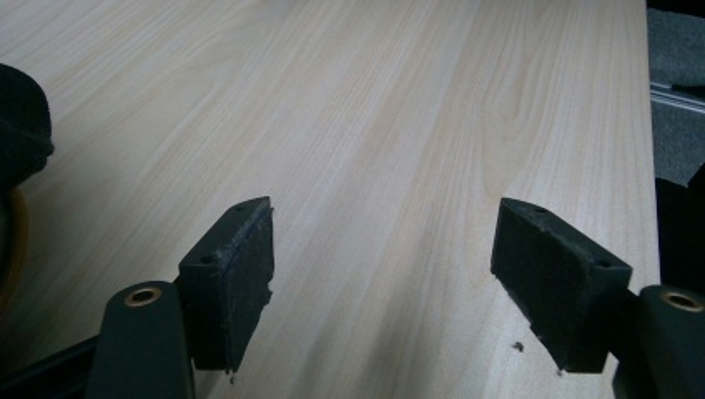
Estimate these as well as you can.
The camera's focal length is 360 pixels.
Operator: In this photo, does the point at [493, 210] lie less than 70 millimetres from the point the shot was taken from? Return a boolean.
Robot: false
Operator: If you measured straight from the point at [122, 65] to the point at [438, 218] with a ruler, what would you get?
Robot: about 207 millimetres
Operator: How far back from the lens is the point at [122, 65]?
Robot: about 217 millimetres
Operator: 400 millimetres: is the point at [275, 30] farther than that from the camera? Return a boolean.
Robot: false
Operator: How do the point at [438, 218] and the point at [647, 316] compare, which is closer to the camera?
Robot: the point at [647, 316]
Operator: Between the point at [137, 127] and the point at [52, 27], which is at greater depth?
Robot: the point at [52, 27]
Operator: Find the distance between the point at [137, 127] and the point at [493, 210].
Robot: about 185 millimetres
